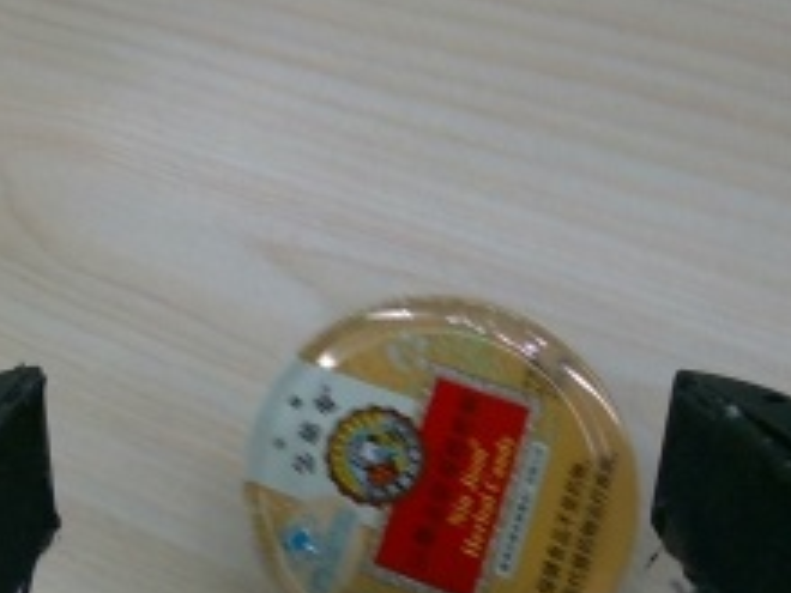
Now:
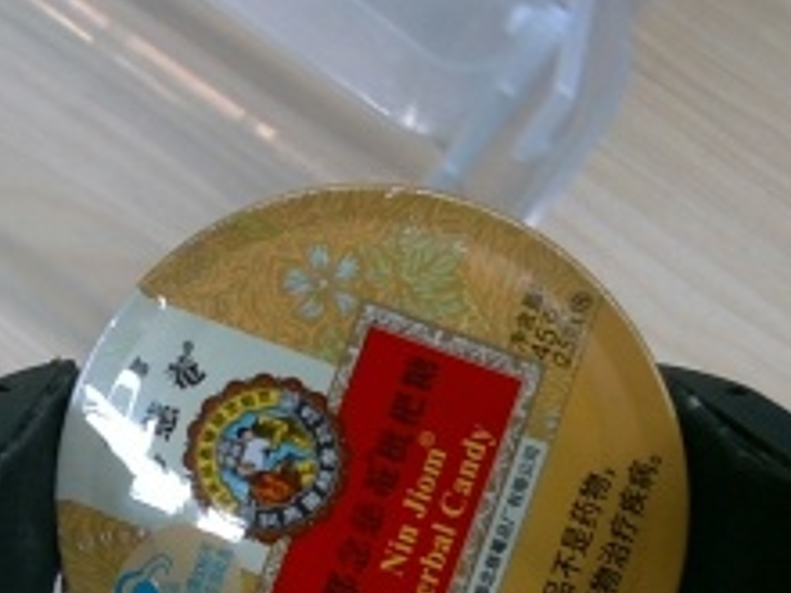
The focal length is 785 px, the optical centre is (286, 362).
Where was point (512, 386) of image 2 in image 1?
moved
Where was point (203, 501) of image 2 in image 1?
moved
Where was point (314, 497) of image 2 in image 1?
moved
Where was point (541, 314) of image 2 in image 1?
moved
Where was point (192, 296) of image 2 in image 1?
moved
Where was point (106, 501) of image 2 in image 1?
moved
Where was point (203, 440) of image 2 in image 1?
moved
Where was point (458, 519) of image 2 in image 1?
moved
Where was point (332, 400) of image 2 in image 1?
moved
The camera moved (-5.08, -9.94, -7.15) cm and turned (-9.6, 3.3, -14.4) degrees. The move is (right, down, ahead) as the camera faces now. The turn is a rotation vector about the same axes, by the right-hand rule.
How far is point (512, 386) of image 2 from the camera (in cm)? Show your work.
In image 1: it moved, so can't triangulate
Depth by eye ≈ 8.2 cm
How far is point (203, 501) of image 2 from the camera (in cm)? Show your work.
In image 1: it moved, so can't triangulate
Depth by eye ≈ 8.3 cm
